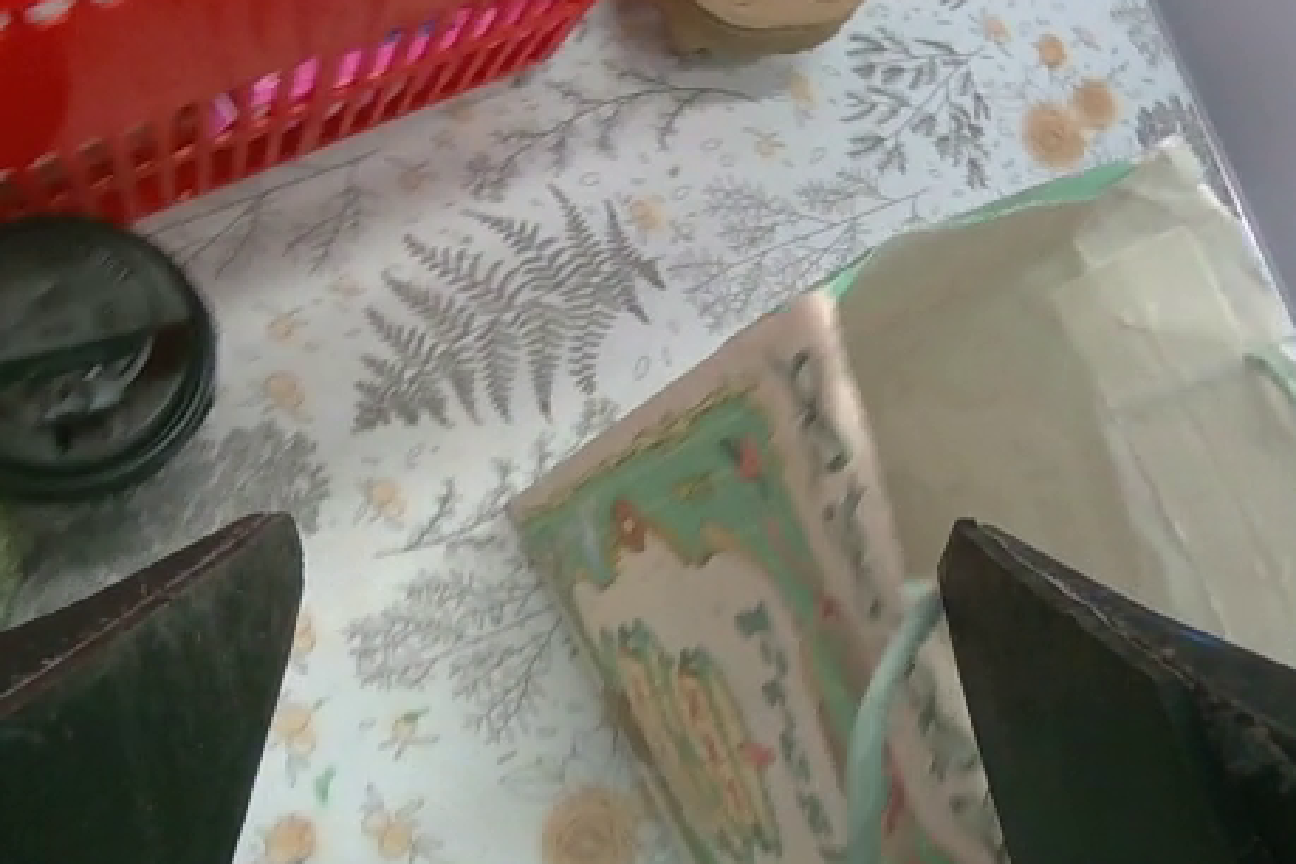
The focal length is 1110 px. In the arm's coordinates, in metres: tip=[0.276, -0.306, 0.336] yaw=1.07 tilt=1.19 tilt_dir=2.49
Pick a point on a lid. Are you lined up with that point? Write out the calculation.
Lid: at (55, 345)
Spot straight below the gripper: (355, 668)
Gap right in the image ≈ -0.107 m
Gap up in the image ≈ 0.086 m
Image right, in the arm's axes = (cos(yaw), sin(yaw)) = (cos(1.07), sin(1.07)) = (0.480, 0.877)
Image up, in the arm's axes = (-sin(yaw), cos(yaw)) = (-0.877, 0.480)
Move = gap right × image right + gap up × image up = -0.107 × (0.480, 0.877) + 0.086 × (-0.877, 0.480) = (-0.127, -0.053) m
New position = tip + move = (0.276, -0.306) + (-0.127, -0.053) = (0.149, -0.359) m
Distance to move = √((-0.127)² + (-0.053)²) = 0.138 m
Lined up (within 0.02 m)? 0.138 ≥ 0.02, so no
